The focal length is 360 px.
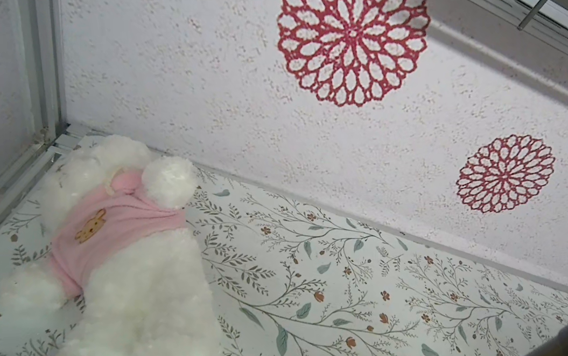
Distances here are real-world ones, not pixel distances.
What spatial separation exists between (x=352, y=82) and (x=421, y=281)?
32.8cm

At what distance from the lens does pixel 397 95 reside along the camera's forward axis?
0.538 m

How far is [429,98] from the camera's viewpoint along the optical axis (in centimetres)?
53.5

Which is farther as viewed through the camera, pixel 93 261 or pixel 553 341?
pixel 93 261

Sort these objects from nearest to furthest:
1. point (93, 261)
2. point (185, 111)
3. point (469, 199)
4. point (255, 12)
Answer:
point (93, 261)
point (255, 12)
point (185, 111)
point (469, 199)

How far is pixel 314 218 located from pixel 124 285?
0.324 metres

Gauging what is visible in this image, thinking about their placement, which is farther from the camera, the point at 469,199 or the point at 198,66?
the point at 469,199

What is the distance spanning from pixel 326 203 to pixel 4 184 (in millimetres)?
457

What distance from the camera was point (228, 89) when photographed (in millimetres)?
562

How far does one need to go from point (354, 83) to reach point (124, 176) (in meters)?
0.324

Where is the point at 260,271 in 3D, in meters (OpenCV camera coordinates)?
(-0.030, 0.122, 0.507)

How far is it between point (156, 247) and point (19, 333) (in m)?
0.151

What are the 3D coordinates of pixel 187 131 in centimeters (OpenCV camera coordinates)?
(-14.7, -6.6, 61.1)

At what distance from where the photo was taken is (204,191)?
579mm

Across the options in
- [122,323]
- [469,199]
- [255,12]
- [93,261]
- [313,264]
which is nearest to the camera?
[122,323]

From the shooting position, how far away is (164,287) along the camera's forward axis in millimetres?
343

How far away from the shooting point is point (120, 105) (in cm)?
59.6

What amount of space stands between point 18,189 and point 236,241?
270 mm

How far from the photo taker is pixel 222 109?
58.4cm

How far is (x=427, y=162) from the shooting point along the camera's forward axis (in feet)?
1.968

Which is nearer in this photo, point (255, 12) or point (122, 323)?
point (122, 323)

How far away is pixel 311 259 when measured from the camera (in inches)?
21.47

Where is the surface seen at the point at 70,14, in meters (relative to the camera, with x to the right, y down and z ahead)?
(-0.268, -0.195, 0.528)
